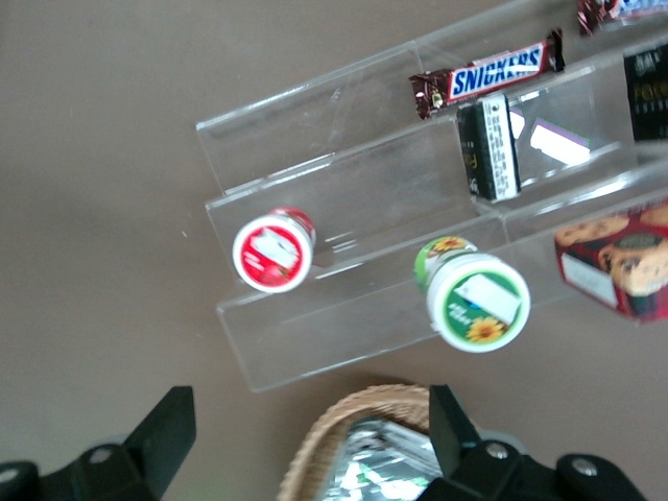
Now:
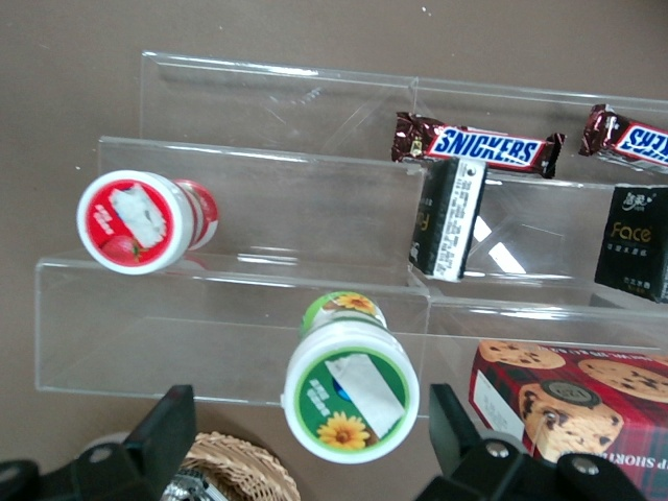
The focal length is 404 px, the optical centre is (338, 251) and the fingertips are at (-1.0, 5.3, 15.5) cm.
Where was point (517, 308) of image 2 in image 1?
[576, 194]
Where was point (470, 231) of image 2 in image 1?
[512, 152]
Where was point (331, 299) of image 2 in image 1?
[429, 248]
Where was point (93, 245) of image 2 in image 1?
[254, 282]
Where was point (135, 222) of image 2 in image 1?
[275, 254]
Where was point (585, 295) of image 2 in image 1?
[631, 159]
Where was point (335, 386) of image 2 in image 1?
[467, 303]
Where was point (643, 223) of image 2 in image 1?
[659, 77]
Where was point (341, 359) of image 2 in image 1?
[464, 283]
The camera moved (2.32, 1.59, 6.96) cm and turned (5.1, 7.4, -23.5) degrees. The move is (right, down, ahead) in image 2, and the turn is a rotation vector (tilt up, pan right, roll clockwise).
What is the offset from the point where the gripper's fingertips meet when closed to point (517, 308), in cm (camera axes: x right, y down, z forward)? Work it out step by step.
Same point in image 1: (576, 194)
Lens distortion: small, but there's too little parallax to triangulate reliably
Depth: about 24.5 cm
Right of the camera = (x - centre x) * depth / focal length = (517 - 338) * 24.5 / 404 = 10.9 cm
Down from the camera = (y - centre y) * depth / focal length = (308 - 251) * 24.5 / 404 = 3.5 cm
From the fingertips = (right, down, depth) - fingertips = (10.9, 3.5, 24.5) - (-1.0, 5.3, 15.5) = (11.9, -1.8, 9.0) cm
If I closed now, would that point be between the fingertips? no
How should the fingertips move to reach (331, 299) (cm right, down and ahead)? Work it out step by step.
Same point in image 1: (429, 248)
Lens distortion: small
Corrected for the turn = (429, 248) rotated by (-5.1, -7.4, 23.5) degrees = (364, 308)
Disparity in x = 364 - 331 = 33 px
Pixels from centre = 364 - 338 = 26 px
Depth = (focal length * move right - pixels from centre * move ahead) / disparity = (404 * 2.32 - 26 * 6.96) / 33 = (937.28 - 180.96) / 33 = 756.32 / 33 = 22.9 cm
Right of the camera = (x - centre x) * depth / focal length = (331 - 338) * 22.9 / 404 = -0.4 cm
Down from the camera = (y - centre y) * depth / focal length = (299 - 251) * 22.9 / 404 = 2.7 cm
From the fingertips = (right, down, depth) - fingertips = (-0.4, 2.7, 22.9) - (-1.0, 5.3, 15.5) = (0.6, -2.6, 7.4) cm
If I closed now, would that point be between the fingertips? no
